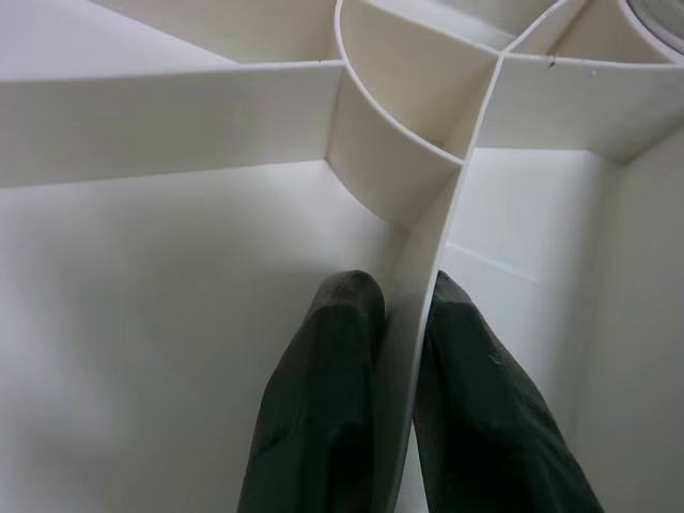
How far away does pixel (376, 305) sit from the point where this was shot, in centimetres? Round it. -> approximately 8 centimetres
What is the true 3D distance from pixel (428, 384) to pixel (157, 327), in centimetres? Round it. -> approximately 7 centimetres
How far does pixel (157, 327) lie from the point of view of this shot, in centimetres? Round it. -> approximately 10 centimetres
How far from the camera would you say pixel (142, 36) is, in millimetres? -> approximately 142 millimetres
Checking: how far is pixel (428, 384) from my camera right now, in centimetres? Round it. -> approximately 7 centimetres
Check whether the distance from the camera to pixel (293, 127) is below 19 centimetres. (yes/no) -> yes
